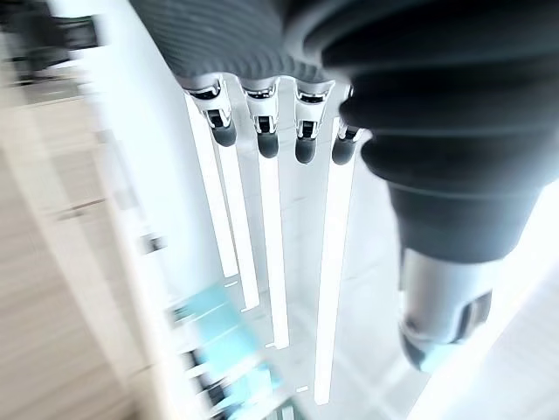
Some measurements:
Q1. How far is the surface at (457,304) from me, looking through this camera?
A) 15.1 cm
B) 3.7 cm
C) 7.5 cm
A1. C

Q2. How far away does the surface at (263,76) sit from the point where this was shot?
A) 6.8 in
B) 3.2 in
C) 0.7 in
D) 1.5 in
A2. B

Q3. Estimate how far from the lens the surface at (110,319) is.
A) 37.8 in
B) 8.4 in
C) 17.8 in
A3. B

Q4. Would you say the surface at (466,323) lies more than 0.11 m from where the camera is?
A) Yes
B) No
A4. B

